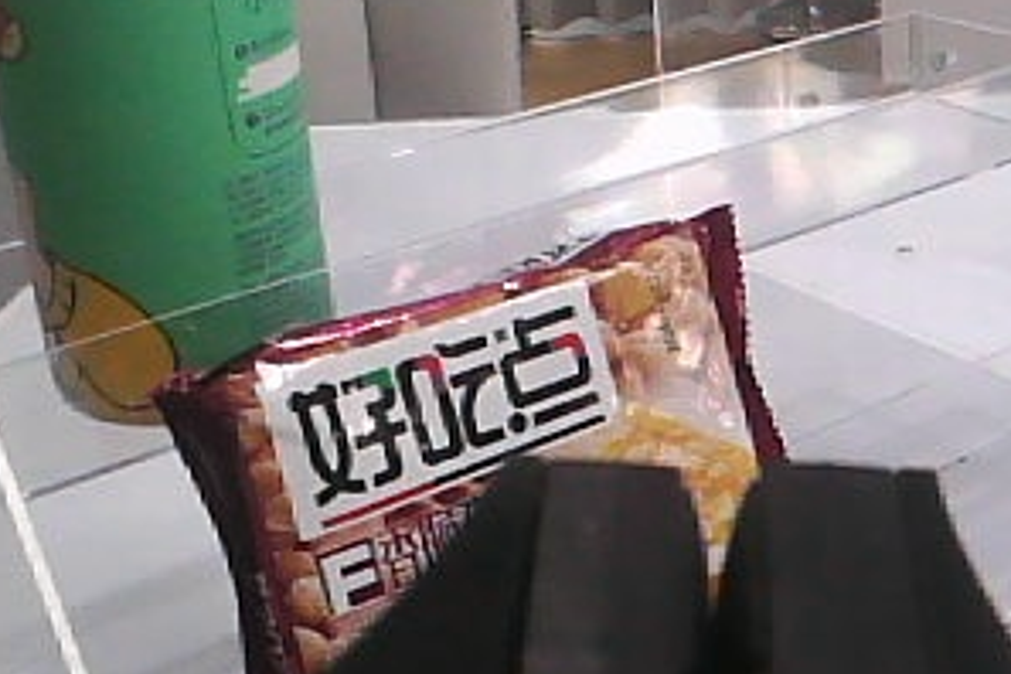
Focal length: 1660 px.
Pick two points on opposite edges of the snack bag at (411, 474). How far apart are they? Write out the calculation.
Real span: about 13.2 cm
Edges: (221, 537), (748, 364)
Span in the image = sqrt((748 - 221)^2 + (537 - 364)^2) = 555 px
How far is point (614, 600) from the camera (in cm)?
9.7
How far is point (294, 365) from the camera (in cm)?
34.5
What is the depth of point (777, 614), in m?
0.093
